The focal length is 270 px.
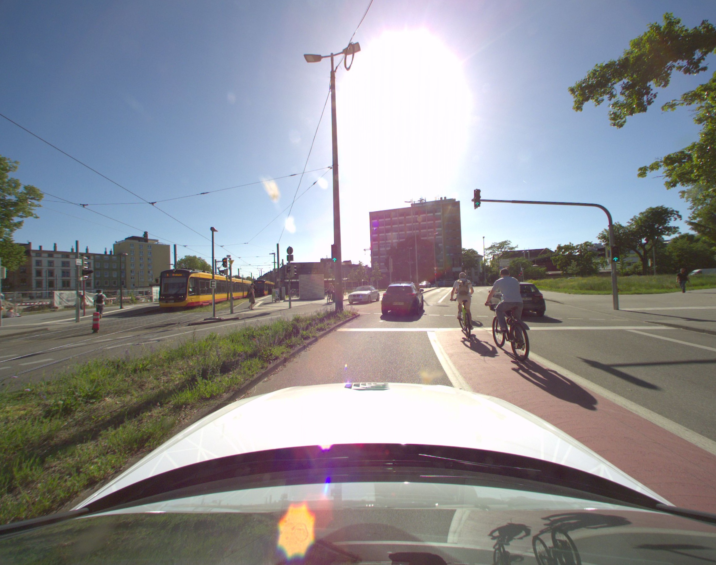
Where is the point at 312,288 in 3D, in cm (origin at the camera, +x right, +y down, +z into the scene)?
(-568, 87, 3003)

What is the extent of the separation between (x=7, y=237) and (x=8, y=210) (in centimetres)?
369

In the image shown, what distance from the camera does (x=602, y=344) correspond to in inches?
252

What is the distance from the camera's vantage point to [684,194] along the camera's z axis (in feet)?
96.5

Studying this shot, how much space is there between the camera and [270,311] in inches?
702

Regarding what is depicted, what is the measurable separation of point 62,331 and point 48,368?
8.94 m

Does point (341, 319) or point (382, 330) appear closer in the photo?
point (382, 330)

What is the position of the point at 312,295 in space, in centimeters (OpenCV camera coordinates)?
(-566, 166, 3001)

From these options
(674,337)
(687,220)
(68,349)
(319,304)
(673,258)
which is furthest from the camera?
(673,258)

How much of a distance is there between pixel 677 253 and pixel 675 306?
315 feet

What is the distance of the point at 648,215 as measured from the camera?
128 ft

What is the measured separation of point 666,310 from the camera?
11.9 metres

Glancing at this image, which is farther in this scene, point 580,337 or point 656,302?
point 656,302

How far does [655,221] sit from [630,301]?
35901mm

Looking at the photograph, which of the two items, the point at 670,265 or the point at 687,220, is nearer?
the point at 687,220

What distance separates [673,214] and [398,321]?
50466 mm

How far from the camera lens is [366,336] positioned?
7.84 m

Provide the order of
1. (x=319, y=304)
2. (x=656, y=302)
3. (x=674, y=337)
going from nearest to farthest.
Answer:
(x=674, y=337), (x=656, y=302), (x=319, y=304)

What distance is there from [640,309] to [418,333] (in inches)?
480

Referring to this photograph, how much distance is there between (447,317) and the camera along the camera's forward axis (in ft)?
38.3

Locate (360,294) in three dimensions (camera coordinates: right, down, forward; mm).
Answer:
(-170, 1054, 21290)

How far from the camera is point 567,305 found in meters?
15.7

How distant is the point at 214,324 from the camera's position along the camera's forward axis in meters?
11.8
